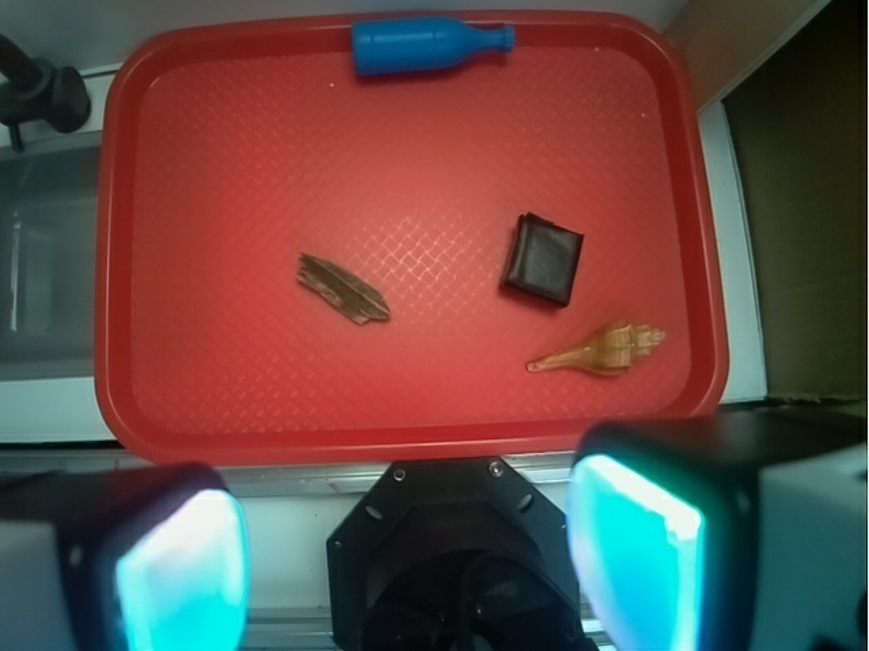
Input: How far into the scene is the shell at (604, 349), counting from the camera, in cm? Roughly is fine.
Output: 27 cm
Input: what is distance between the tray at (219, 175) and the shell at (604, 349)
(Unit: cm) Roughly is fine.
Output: 28 cm
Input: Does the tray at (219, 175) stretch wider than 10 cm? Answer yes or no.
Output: yes
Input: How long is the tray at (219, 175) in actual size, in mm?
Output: 408 mm
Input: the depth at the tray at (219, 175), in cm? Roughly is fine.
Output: 30 cm
